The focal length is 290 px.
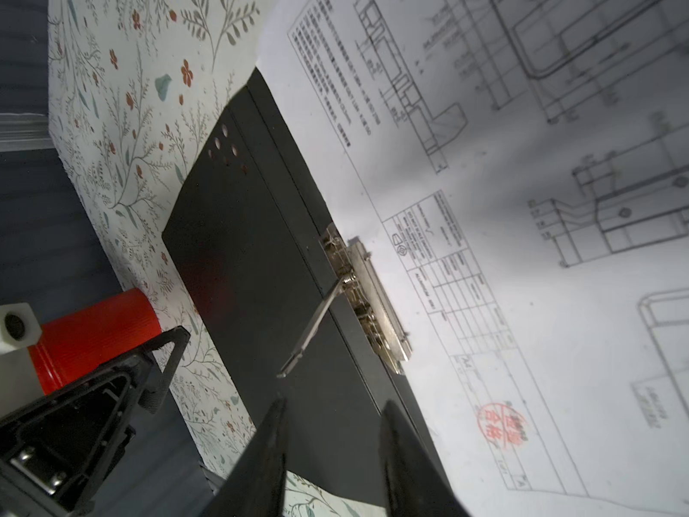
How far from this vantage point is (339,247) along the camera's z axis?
0.18 m

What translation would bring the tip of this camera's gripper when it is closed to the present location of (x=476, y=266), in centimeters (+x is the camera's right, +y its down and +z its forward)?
(6.3, -4.5, 3.7)

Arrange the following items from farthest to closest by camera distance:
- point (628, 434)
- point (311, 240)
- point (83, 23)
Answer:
1. point (83, 23)
2. point (311, 240)
3. point (628, 434)

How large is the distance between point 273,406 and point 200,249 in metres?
0.25

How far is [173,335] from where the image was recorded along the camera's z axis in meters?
0.27

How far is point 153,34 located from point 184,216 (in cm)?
14.7

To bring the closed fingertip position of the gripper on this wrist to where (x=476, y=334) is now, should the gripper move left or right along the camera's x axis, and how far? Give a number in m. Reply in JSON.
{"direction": "right", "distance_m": 0.067}

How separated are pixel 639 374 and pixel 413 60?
14.1cm

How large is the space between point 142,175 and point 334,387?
0.32 meters

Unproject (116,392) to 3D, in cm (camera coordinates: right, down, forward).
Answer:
(-14.7, 8.0, 18.3)

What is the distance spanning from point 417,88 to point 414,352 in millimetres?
127

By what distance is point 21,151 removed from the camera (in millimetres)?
548

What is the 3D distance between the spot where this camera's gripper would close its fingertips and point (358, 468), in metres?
0.18

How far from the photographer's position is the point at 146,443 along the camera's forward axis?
0.59 m

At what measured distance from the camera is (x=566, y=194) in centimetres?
10.5

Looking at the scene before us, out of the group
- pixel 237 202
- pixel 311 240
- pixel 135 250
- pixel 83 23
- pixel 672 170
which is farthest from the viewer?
pixel 135 250

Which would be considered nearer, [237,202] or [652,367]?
[652,367]

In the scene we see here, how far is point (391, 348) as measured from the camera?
177mm

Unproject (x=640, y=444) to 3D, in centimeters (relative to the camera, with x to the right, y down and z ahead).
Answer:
(11.4, 6.7, 11.7)

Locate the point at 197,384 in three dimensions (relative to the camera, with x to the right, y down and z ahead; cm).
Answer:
(-23.8, 18.9, 46.4)

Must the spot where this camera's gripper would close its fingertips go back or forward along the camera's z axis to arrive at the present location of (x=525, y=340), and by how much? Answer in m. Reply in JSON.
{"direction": "forward", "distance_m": 0.035}

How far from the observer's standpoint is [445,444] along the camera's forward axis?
0.581 ft

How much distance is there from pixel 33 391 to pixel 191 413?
0.37m

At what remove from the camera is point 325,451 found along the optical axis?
0.27 metres

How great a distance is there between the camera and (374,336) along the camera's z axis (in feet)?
0.60

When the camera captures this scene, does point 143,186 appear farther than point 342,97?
Yes

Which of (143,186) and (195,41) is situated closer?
(195,41)
